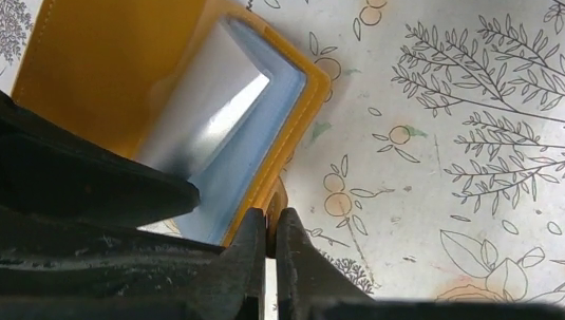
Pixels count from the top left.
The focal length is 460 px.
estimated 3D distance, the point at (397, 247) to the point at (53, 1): 17cm
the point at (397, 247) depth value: 20cm
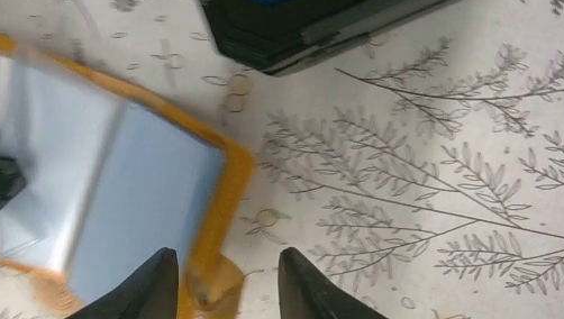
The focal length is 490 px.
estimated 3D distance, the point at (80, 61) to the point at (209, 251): 11cm
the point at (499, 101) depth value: 20cm
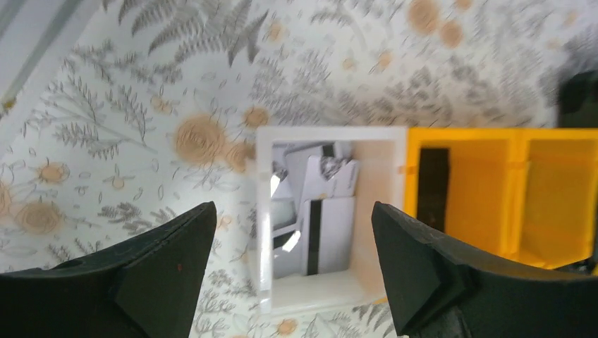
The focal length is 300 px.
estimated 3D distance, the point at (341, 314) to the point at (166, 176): 24cm
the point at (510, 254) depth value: 29cm
